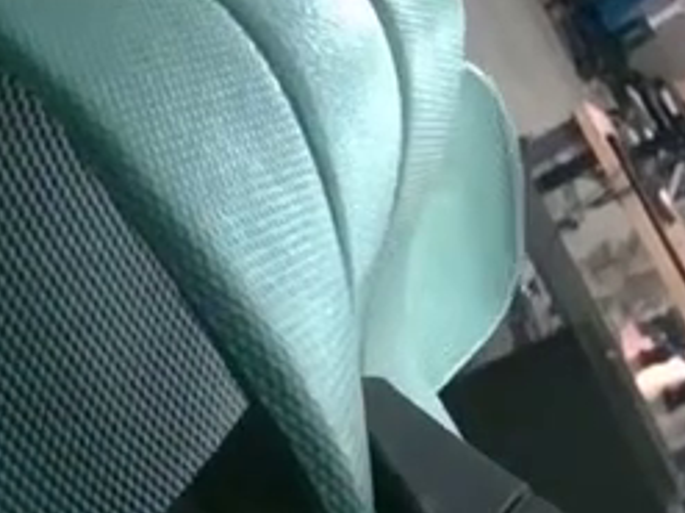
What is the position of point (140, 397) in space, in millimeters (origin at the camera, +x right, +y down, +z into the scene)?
(-26, 18, 115)

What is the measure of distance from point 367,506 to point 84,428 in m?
0.05

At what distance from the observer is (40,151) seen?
0.10 meters

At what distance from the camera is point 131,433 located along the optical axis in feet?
0.38

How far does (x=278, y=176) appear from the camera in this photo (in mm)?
97

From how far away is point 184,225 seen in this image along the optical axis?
0.08 metres

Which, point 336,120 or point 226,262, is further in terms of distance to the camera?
point 336,120

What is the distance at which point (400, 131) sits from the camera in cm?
13.5

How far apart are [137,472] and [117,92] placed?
53 mm

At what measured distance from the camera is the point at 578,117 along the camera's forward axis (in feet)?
10.07

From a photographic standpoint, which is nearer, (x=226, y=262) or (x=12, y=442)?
(x=226, y=262)

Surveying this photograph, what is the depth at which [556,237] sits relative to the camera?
3.14 meters

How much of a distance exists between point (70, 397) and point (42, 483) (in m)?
0.01

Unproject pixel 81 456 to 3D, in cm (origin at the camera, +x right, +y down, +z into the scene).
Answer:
(-3.4, 2.6, 11.3)

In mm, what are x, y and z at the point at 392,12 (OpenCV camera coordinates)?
(7, -38, 140)

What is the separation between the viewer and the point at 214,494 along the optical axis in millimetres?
74

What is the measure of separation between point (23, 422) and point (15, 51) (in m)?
0.05

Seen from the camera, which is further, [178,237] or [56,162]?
[56,162]

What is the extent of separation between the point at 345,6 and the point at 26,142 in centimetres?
5.0

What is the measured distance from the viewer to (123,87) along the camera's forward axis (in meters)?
0.09
